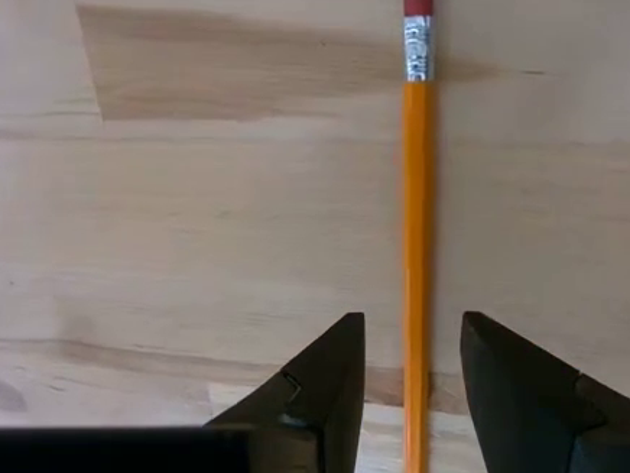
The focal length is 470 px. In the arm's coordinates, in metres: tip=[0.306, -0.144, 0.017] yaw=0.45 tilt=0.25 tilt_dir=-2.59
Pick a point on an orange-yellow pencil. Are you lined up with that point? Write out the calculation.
Orange-yellow pencil: at (416, 209)
Going straight down, the gripper lands at: (442, 277)
Gap right in the image ≈ -0.008 m
Gap up in the image ≈ 0.023 m
Image right, in the arm's axes = (cos(yaw), sin(yaw)) = (cos(0.45), sin(0.45)) = (0.900, 0.435)
Image up, in the arm's axes = (-sin(yaw), cos(yaw)) = (-0.435, 0.900)
Move = gap right · image right + gap up · image up = -0.008 · (0.900, 0.435) + 0.023 · (-0.435, 0.900) = (-0.017, 0.017) m
New position = tip + move = (0.306, -0.144) + (-0.017, 0.017) = (0.289, -0.127) m
Length of the move = √((-0.017)² + 0.017²) = 0.024 m
Lined up (within 0.02 m)? 0.024 ≥ 0.02, so no
